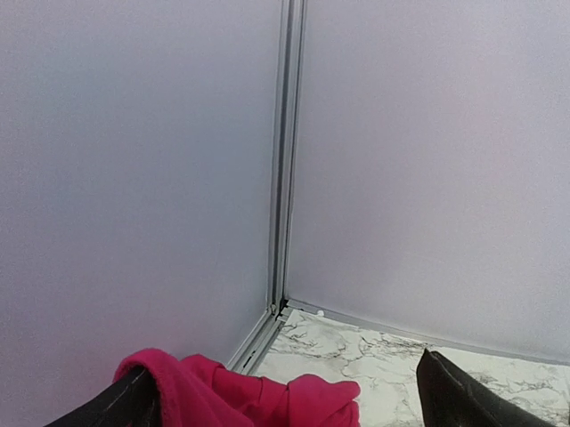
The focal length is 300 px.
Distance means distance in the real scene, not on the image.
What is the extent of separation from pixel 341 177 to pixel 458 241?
23.0cm

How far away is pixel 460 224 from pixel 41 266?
541 millimetres

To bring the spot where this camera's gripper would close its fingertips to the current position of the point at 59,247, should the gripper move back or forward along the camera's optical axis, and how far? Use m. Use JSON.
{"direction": "forward", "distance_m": 0.089}

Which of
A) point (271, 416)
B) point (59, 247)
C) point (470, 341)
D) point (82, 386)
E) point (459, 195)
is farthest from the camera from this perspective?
point (470, 341)

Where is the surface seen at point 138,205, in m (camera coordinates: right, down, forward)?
(-0.142, -0.013, 0.256)

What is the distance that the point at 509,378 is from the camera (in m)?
0.41

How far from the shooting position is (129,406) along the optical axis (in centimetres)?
6.6

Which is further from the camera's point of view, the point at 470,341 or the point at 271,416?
the point at 470,341

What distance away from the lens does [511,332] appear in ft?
1.51

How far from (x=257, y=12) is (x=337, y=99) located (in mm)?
186

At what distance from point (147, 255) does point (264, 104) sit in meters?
0.29

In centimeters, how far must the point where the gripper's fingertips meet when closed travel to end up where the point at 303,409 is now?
23.3

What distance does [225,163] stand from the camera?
0.38 meters

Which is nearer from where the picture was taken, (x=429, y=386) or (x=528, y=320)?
(x=429, y=386)

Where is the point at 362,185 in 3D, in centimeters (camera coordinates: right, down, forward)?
(12.1, -5.7, 49.0)

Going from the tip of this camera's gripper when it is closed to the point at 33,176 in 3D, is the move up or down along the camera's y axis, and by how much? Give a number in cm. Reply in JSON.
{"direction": "up", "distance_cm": 8.2}

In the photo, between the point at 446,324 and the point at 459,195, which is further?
the point at 446,324

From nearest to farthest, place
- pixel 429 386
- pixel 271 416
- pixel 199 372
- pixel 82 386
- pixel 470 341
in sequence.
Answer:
pixel 429 386 < pixel 82 386 < pixel 271 416 < pixel 199 372 < pixel 470 341

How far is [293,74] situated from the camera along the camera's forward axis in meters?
0.46

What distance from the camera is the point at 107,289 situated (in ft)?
0.77

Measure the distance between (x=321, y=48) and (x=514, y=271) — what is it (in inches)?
19.94

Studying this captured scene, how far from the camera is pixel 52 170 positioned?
0.17 metres

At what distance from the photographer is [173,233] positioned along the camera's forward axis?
0.31m

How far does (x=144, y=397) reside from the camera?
7.5 cm

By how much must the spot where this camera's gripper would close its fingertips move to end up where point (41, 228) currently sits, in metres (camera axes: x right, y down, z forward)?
(-0.180, -0.047, 0.072)

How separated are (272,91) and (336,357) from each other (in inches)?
18.15

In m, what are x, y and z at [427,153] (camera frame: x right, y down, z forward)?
(0.213, -0.103, 0.428)
